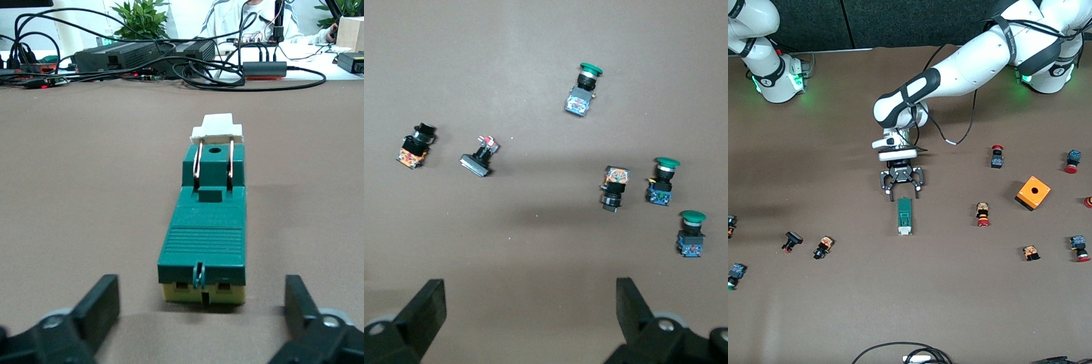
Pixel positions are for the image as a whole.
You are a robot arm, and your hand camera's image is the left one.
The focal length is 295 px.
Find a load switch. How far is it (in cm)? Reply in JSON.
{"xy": [204, 240], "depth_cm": 15.5}
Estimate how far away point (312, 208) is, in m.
0.226
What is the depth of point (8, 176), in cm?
28.7
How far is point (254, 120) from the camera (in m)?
0.397
